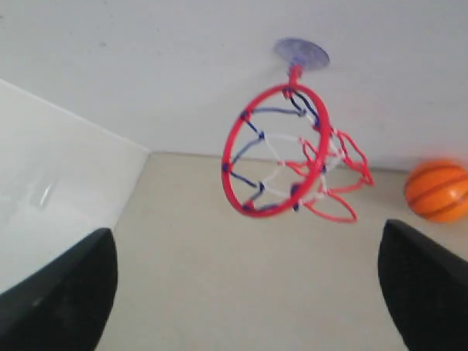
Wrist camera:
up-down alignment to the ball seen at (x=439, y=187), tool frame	84 mm down
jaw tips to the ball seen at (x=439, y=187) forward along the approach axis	214 mm
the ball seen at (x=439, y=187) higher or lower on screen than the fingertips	Higher
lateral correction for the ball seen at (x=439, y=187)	Right
